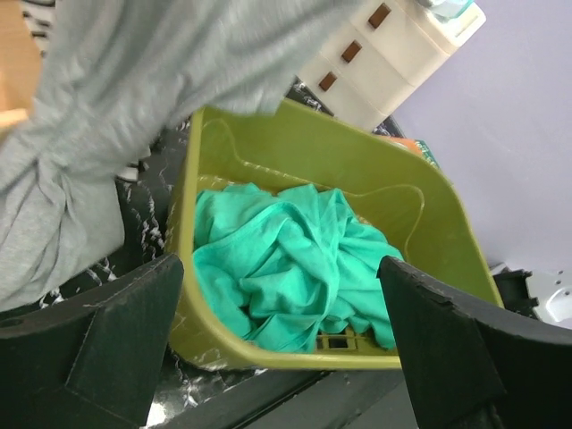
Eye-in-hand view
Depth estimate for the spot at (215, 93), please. About 29.7 centimetres.
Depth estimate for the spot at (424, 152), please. About 76.7 centimetres.
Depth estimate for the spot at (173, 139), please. About 49.7 centimetres.
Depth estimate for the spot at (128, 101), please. About 30.1 centimetres.
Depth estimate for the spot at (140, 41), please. About 27.7 centimetres.
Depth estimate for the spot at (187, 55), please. About 27.2 centimetres.
